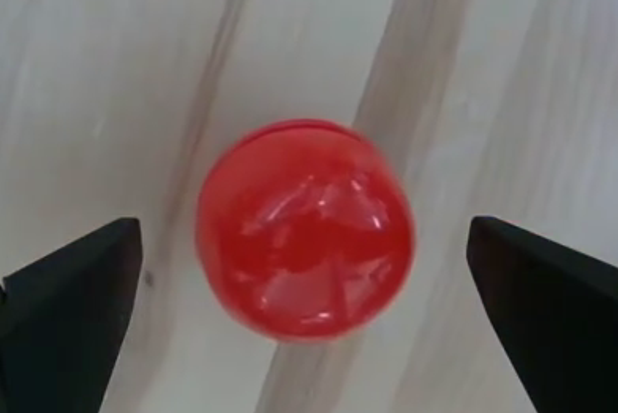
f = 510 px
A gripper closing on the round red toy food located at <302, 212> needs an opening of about 5.0 cm.
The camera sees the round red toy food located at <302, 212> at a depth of 11.3 cm.
